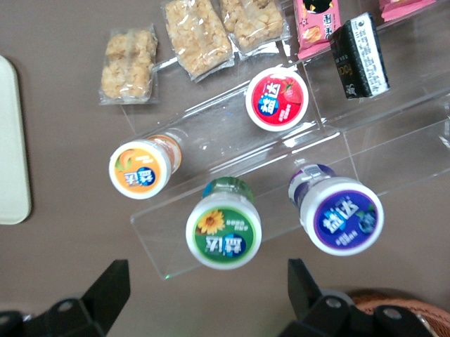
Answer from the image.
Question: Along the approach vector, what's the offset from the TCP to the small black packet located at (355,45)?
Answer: around 4.6 inches

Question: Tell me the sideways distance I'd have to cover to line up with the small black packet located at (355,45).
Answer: right 5.0 inches

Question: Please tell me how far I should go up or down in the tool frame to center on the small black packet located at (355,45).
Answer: up 6.1 inches

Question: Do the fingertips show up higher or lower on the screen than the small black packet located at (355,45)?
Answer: lower

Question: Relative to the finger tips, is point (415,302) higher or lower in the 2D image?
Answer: lower

